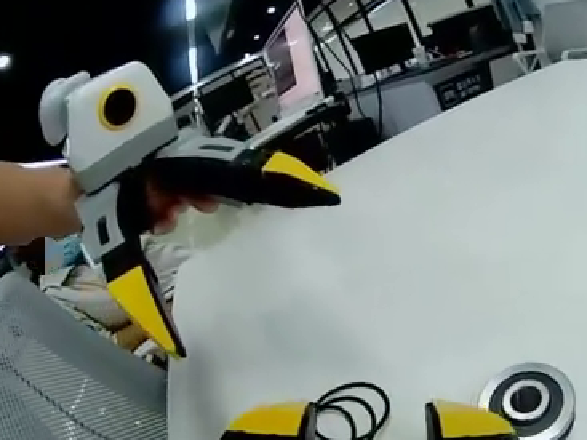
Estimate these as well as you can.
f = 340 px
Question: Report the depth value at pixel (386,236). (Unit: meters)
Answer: ~0.312 m

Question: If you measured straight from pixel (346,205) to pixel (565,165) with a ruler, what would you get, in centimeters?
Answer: ~26.9 cm

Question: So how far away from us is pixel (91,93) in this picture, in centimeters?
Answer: ~17.0 cm

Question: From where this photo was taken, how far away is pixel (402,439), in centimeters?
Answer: ~13.0 cm

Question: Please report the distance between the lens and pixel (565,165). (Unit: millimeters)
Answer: ~252 mm

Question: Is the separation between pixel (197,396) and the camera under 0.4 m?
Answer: Yep

